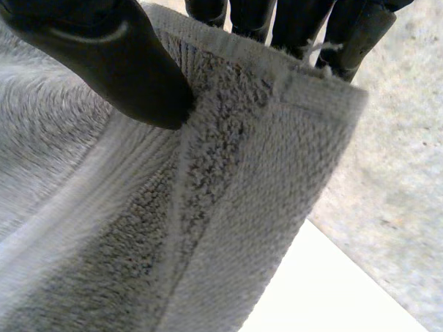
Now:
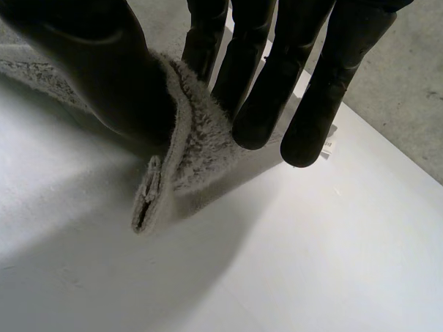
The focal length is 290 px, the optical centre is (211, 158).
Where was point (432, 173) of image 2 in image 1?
[395, 296]
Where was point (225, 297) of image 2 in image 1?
out of view
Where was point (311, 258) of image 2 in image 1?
out of view
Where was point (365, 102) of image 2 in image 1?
[328, 223]
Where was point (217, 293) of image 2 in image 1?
out of view
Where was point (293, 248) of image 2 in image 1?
out of view
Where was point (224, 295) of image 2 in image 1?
out of view
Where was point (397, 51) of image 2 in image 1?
[351, 182]
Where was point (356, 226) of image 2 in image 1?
out of view
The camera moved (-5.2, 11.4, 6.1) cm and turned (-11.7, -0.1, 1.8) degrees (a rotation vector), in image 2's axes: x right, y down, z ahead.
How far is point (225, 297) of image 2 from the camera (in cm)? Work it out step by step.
In image 1: out of view, so can't triangulate
Depth by eye ~ 22.8 cm
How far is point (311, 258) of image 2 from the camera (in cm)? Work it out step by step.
In image 1: out of view, so can't triangulate
Depth by eye ~ 29.3 cm
